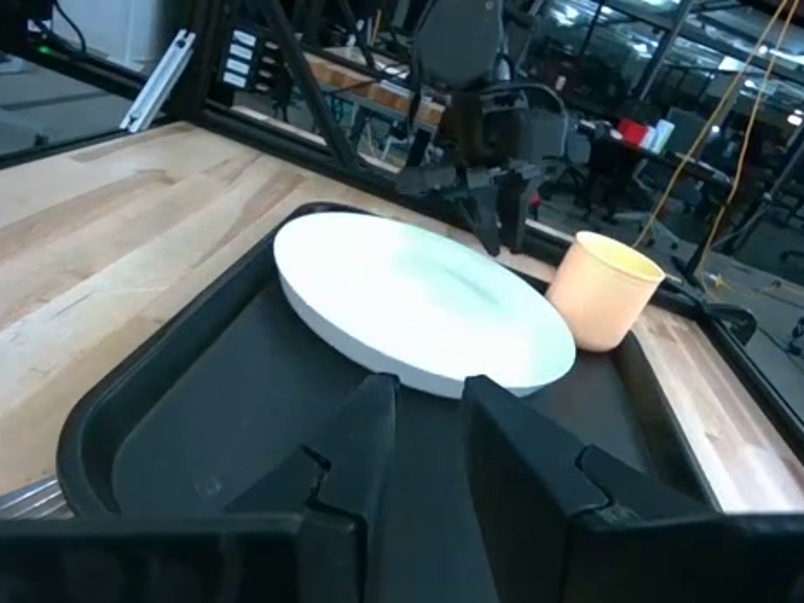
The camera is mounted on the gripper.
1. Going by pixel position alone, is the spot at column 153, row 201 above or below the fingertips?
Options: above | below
above
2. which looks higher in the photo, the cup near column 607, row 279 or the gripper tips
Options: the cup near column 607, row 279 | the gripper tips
the cup near column 607, row 279
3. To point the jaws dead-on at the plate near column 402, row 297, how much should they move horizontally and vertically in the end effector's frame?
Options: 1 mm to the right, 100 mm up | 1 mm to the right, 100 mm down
1 mm to the right, 100 mm down
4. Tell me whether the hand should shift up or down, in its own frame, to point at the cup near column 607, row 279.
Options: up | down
down
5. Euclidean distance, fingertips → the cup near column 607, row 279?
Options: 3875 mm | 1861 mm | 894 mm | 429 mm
429 mm
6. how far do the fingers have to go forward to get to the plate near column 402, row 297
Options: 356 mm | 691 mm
356 mm
